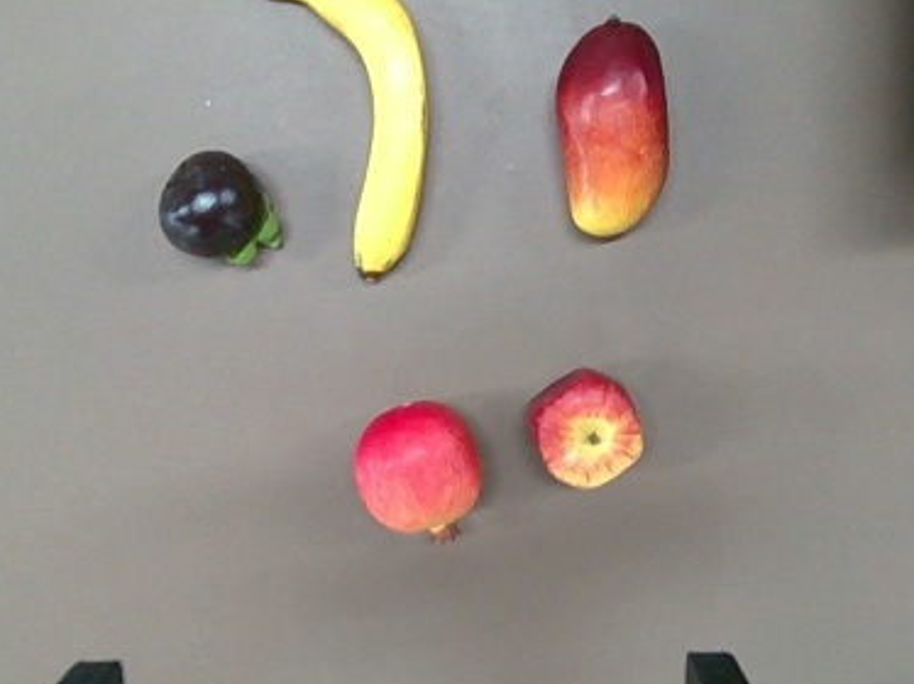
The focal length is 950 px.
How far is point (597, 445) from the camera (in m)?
0.544
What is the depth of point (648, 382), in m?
0.605
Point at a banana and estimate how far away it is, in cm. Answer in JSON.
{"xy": [362, 10], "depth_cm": 54.3}
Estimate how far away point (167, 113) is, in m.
0.577
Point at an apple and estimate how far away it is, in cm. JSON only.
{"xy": [587, 426], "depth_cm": 54.3}
